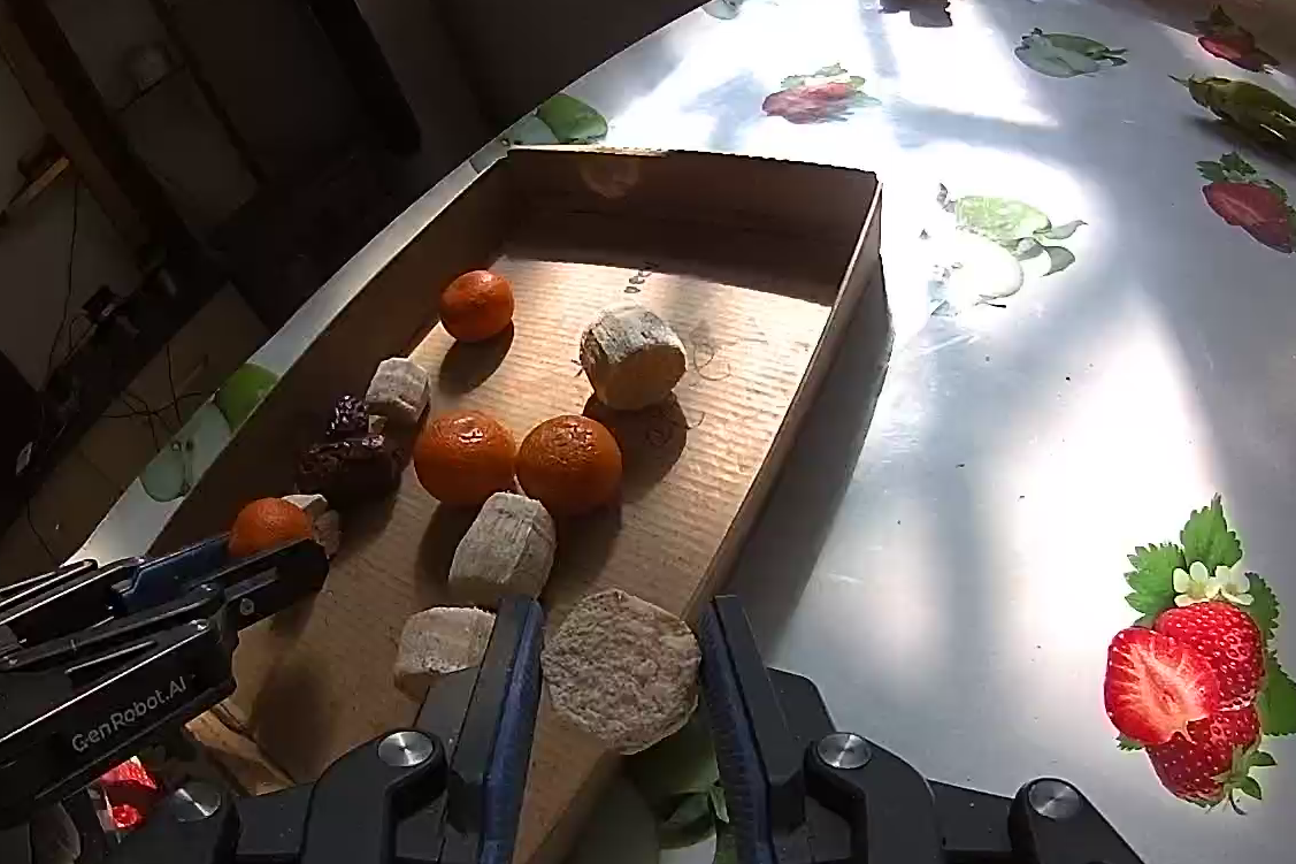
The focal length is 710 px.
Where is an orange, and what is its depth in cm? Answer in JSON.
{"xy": [569, 464], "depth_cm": 21.8}
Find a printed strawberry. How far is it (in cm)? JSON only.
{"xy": [1157, 682], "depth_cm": 14.1}
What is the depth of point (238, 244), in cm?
145.3
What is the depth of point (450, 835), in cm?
6.7
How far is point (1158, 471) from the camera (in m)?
0.177
